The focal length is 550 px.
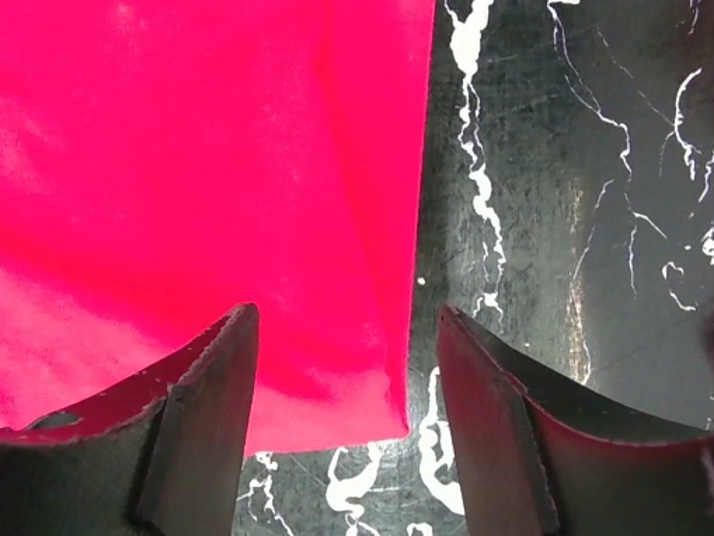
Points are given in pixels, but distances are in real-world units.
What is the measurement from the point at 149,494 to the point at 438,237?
155 mm

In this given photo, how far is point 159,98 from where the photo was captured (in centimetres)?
18.0

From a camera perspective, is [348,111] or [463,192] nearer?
[348,111]

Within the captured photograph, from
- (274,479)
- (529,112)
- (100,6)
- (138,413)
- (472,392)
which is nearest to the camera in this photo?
(138,413)

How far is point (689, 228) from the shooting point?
0.697 feet

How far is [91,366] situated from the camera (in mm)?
191

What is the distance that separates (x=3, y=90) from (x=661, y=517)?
20.9 cm

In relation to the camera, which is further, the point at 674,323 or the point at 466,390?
the point at 674,323

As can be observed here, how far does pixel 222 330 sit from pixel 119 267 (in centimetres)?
8.2

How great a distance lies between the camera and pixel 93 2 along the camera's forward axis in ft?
0.576

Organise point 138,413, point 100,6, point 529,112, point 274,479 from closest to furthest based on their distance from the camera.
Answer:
1. point 138,413
2. point 100,6
3. point 529,112
4. point 274,479

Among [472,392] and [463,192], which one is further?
[463,192]

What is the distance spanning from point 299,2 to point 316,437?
0.509ft

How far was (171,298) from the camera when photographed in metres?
0.190

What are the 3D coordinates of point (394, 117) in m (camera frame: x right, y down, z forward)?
(0.013, -0.053, 0.191)

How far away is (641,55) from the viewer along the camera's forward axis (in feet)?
0.650

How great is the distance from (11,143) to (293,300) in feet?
0.355

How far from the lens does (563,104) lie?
0.659 ft

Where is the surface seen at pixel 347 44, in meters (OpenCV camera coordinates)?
(-0.003, -0.075, 0.182)

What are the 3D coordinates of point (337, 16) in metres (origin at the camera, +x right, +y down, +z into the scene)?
(-0.007, -0.084, 0.180)

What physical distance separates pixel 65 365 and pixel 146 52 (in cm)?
11.1

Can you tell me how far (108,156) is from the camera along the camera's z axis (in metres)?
0.182

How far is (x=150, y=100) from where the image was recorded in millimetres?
180
